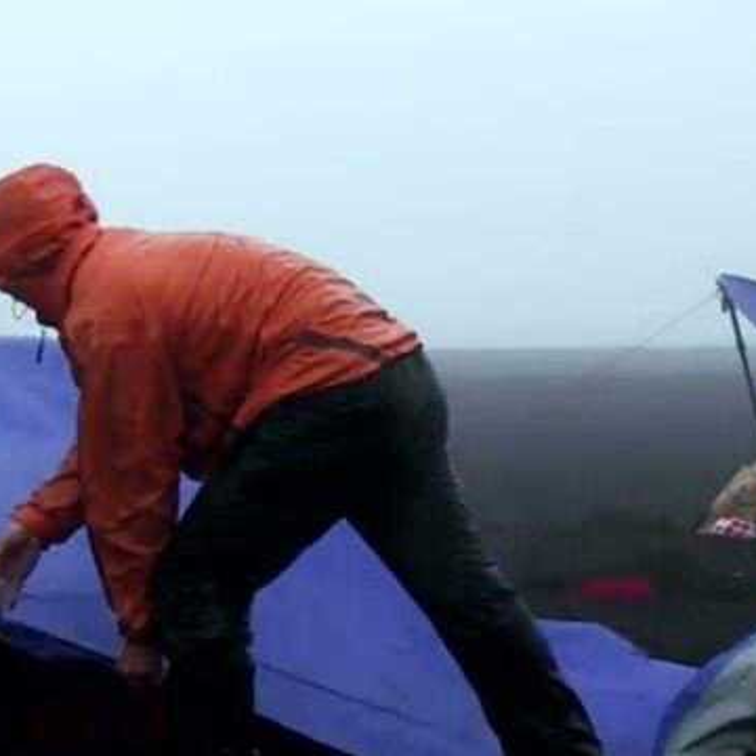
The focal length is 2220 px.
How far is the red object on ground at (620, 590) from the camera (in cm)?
928.1
